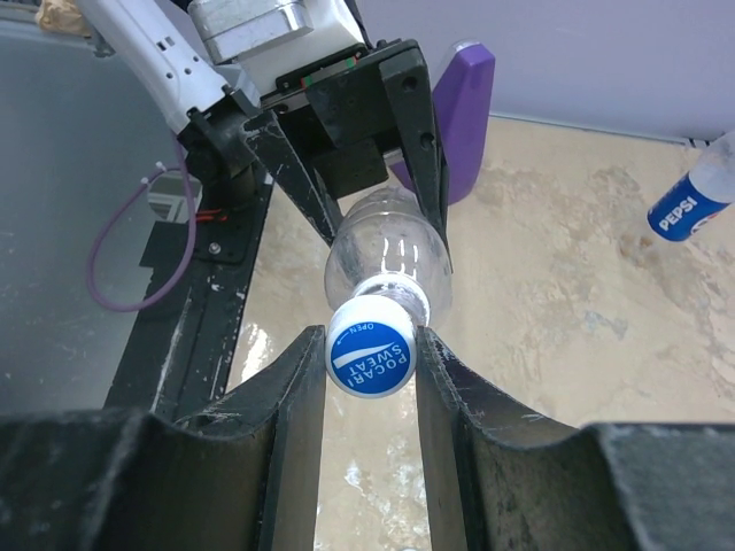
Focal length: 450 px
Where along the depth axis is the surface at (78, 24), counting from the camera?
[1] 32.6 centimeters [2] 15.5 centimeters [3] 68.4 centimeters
[3] 68.4 centimeters

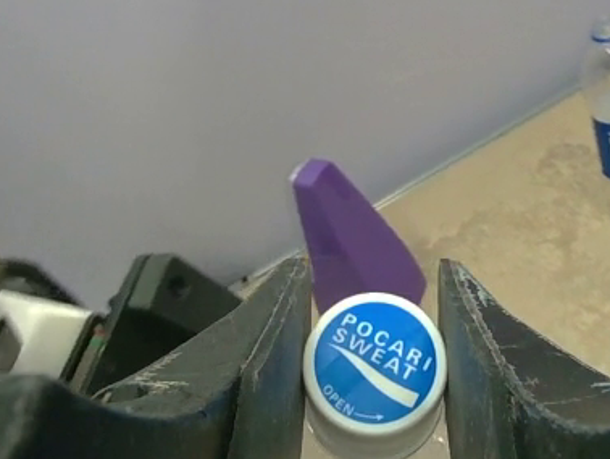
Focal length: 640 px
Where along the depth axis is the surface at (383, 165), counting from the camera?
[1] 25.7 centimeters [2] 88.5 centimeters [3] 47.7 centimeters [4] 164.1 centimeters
[2] 88.5 centimeters

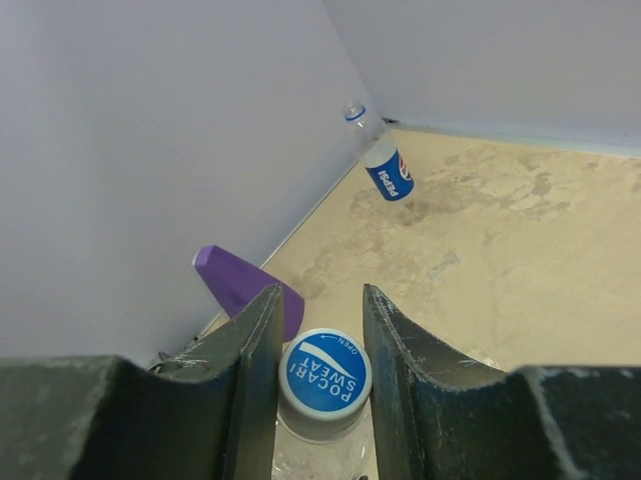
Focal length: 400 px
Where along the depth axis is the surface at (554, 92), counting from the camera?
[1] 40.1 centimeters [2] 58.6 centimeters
[2] 58.6 centimeters

